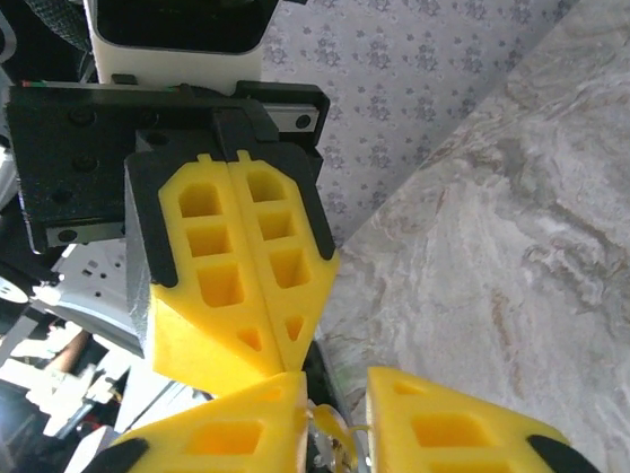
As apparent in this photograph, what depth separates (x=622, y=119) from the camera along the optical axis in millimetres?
468

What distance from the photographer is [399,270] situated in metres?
0.608

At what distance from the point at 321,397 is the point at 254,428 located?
20.14 inches

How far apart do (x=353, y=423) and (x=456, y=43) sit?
0.622 m

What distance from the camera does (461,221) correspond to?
0.570 metres

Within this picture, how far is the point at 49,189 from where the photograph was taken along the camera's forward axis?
5.17 inches

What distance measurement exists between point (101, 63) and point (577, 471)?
0.134m

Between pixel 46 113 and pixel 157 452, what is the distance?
9.2 centimetres

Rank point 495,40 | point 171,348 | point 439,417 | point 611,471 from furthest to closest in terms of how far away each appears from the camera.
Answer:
point 495,40 → point 611,471 → point 171,348 → point 439,417

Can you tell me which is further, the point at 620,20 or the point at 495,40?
the point at 495,40

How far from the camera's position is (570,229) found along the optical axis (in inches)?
17.21

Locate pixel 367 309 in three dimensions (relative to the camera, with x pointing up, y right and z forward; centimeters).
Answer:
(-10.1, 7.3, 60.8)

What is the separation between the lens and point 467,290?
494 millimetres

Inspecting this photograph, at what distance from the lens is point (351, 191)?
2.646 feet

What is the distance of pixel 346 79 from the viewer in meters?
0.722

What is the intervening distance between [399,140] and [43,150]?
28.23 inches

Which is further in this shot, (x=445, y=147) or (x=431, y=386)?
(x=445, y=147)

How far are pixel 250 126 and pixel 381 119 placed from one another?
66.7cm

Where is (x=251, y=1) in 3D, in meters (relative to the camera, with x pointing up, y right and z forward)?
(0.058, -0.016, 0.108)

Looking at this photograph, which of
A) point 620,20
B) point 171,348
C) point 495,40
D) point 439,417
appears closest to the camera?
point 439,417

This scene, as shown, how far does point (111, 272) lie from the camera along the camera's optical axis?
0.444 metres

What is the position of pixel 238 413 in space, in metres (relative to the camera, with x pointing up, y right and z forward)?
(-0.029, -0.012, 0.074)

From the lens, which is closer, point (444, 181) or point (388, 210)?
point (444, 181)
